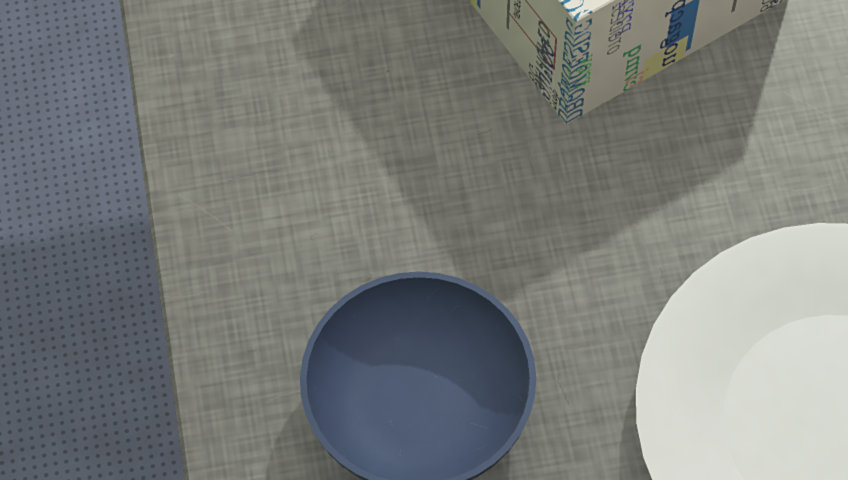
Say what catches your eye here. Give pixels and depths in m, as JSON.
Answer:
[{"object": "bowl", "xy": [418, 379], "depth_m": 0.934}]

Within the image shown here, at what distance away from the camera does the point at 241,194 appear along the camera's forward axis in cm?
98.6

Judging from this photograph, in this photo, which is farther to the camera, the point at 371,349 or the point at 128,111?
the point at 128,111

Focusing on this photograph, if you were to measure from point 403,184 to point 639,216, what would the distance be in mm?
118

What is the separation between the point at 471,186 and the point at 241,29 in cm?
15.1

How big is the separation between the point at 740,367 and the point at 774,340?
0.072 feet

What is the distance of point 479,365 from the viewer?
935 millimetres

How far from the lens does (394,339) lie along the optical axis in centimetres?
94.1

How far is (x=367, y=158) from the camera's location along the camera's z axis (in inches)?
39.13

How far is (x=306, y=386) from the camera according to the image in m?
0.903

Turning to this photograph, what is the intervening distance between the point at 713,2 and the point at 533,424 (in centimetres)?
23.2

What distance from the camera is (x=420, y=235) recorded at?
97.4 cm

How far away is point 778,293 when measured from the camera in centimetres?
94.5

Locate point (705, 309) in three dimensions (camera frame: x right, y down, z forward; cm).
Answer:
(13.3, 3.3, 93.7)

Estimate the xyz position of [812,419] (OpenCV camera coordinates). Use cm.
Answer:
(18.0, 8.3, 92.2)

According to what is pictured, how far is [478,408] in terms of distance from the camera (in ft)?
3.041

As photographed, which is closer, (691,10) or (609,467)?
(609,467)

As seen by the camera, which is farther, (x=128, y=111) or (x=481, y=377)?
(x=128, y=111)
